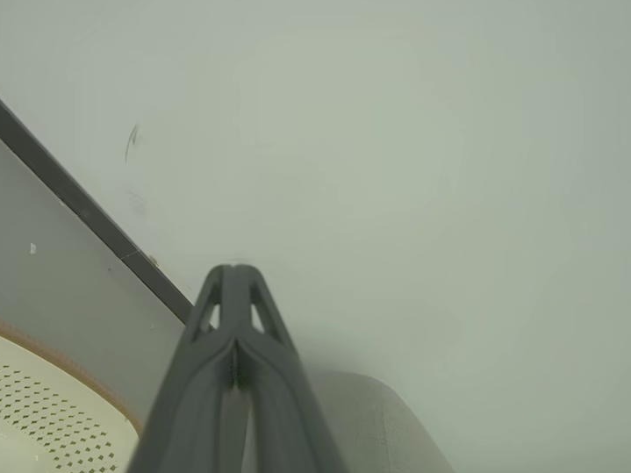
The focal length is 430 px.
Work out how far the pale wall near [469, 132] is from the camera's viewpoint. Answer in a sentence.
In camera coordinates, the pale wall near [469, 132] has a depth of 0.552 m.
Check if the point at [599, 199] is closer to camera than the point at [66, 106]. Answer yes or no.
no
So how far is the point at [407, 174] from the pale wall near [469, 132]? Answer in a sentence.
Measured point to point, the point at [407, 174] and the pale wall near [469, 132] are 0.087 m apart.
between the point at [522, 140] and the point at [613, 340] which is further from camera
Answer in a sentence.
Of the point at [522, 140] and the point at [613, 340], the one with the larger depth is the point at [613, 340].
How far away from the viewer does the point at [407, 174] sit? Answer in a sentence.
The estimated depth of the point at [407, 174] from the camera is 0.590 m.
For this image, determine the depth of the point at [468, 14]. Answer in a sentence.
In this image, the depth of the point at [468, 14] is roughly 0.468 m.
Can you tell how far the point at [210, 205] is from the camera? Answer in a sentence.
The camera is separated from the point at [210, 205] by 0.628 m.
